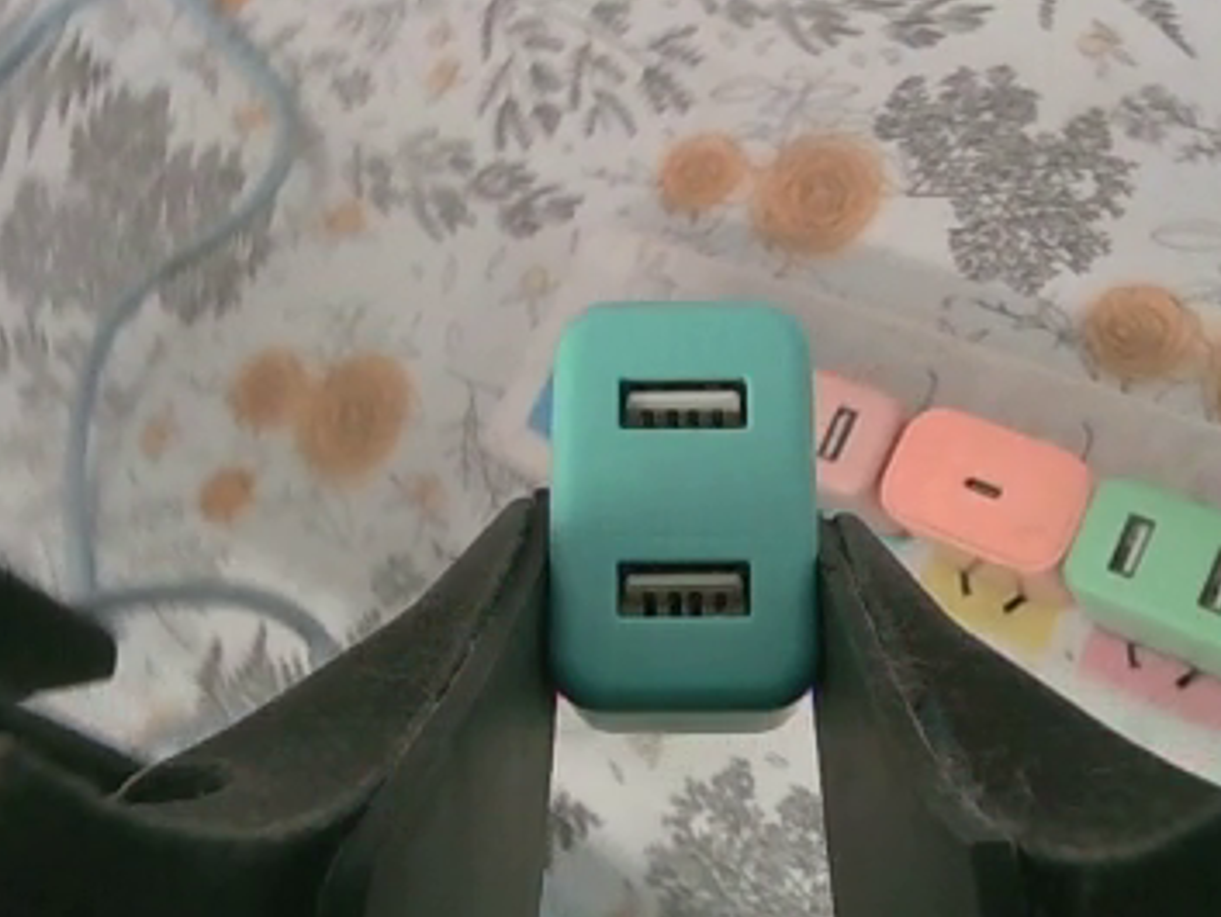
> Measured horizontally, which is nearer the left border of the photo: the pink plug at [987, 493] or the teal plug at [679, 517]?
the teal plug
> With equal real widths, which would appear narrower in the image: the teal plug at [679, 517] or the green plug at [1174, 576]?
the green plug
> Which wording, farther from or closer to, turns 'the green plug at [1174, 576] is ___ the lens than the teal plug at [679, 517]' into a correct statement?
farther from
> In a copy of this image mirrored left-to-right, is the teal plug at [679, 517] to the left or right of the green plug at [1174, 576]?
right
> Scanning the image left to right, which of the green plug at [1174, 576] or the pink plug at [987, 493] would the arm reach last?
the green plug
